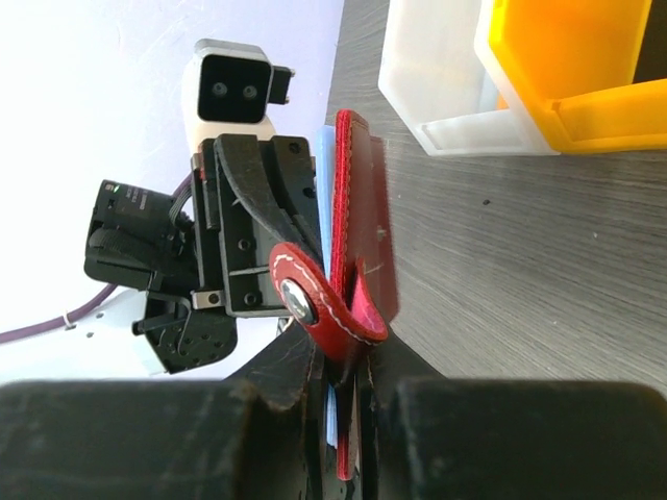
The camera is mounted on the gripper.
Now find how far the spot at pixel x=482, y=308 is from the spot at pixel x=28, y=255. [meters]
Roughly 0.671 m.
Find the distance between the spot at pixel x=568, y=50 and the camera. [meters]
Roughly 0.196 m.
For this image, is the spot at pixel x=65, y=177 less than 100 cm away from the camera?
Yes.
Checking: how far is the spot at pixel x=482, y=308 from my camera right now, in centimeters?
Roughly 30.2 cm.
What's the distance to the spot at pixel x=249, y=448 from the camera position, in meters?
Roughly 0.038 m.
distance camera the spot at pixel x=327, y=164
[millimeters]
Roughly 110 mm.
